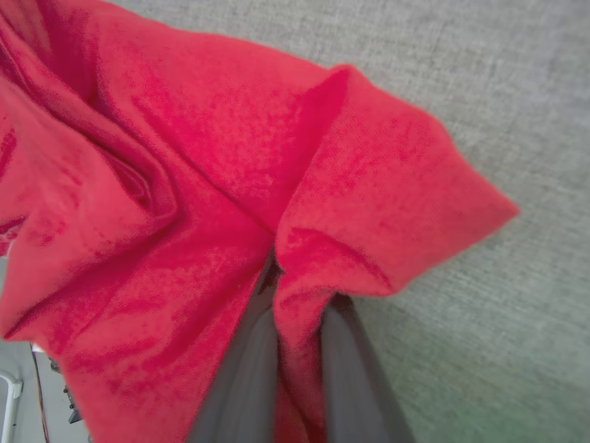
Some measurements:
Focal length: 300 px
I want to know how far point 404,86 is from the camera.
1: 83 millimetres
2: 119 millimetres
1: 83 millimetres
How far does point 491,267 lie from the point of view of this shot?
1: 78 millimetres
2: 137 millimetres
1: 78 millimetres
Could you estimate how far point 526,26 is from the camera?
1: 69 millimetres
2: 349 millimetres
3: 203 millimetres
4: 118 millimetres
1: 69 millimetres
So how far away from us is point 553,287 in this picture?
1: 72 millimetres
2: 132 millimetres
1: 72 millimetres
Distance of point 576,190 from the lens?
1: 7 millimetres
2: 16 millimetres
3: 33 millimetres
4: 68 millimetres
4: 68 millimetres
